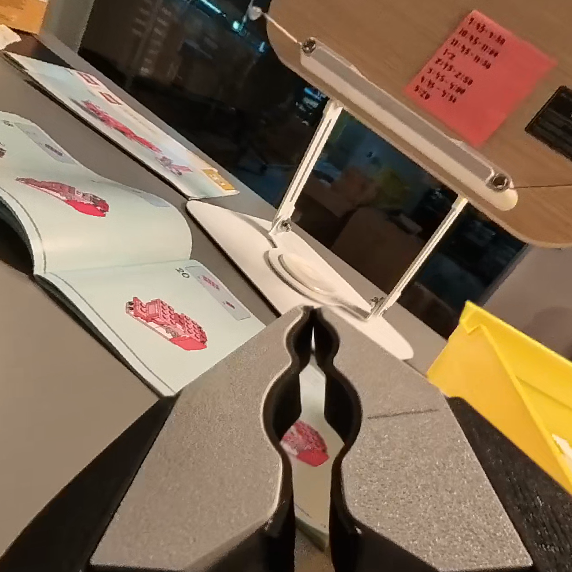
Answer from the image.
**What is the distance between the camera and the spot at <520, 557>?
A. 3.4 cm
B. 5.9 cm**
B

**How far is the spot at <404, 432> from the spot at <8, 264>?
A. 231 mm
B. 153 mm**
A

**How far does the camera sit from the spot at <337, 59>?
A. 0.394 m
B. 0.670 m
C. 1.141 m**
A

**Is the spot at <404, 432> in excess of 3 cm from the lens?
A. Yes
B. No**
A

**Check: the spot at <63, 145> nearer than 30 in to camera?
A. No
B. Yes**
B

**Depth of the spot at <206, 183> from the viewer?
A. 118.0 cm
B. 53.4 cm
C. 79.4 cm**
B

